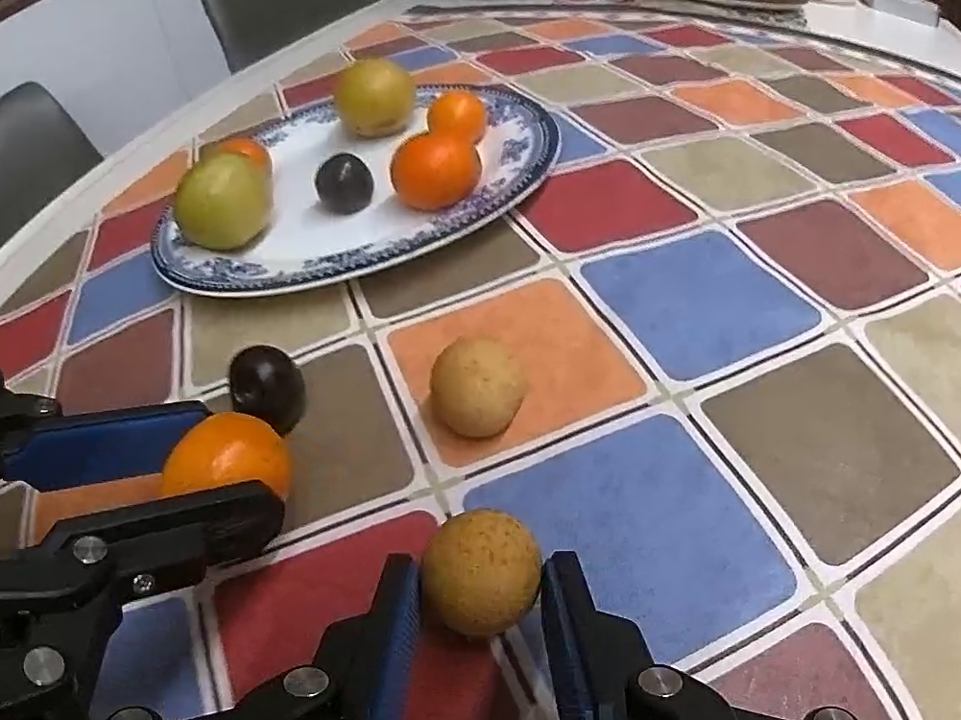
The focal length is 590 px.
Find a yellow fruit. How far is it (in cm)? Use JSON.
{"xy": [377, 94], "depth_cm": 28.9}
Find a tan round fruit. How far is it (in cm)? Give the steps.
Pixel: (479, 558)
Edges: (481, 510), (481, 636)
Span in pixels = 636 - 510 = 126 px
Actual span ~ 2.6 cm
Distance from the camera = focal length * actual span / span in pixels = 590 * 2.6 / 126 = 12.2 cm
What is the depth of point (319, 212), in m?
0.27
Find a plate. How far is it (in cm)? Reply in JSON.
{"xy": [308, 246], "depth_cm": 24.6}
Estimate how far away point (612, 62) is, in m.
0.37
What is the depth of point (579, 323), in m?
0.20
